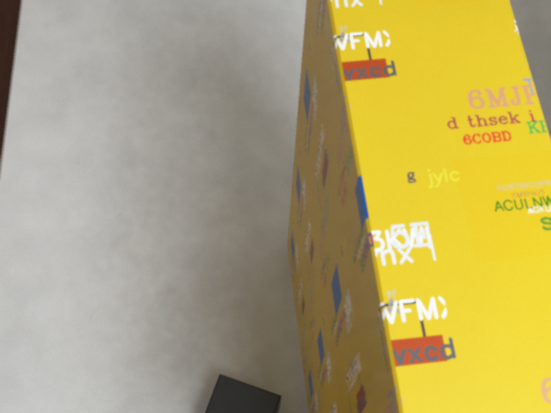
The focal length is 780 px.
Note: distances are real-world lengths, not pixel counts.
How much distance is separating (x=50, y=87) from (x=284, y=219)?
7.49 inches

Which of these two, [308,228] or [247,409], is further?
[247,409]

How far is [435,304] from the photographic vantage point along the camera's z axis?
0.621 feet

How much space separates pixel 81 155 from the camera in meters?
0.517

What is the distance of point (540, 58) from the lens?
55.6 cm

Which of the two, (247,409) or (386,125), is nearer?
(386,125)

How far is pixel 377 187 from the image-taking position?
0.663 ft

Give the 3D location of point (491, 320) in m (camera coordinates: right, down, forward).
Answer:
(0.052, 0.028, 0.188)

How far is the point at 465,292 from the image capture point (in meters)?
0.191

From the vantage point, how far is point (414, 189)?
20.2 cm

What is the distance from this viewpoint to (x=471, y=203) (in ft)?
0.658

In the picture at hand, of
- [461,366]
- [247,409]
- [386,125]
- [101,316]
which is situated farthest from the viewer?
[101,316]

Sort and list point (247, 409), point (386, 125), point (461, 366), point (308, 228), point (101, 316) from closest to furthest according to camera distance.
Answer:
point (461, 366), point (386, 125), point (308, 228), point (247, 409), point (101, 316)

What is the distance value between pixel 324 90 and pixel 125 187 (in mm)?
280

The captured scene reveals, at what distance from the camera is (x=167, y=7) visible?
56.9 centimetres

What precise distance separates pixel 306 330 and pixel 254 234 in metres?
0.100

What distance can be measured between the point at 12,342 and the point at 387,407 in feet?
1.083

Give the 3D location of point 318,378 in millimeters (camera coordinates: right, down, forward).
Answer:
(21, 81, 367)

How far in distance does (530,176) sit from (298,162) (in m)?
0.172

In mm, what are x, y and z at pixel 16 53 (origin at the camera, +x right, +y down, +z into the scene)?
(-183, -108, 550)

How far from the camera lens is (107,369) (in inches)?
18.06

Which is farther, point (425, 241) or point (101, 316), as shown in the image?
point (101, 316)

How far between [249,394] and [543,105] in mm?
290
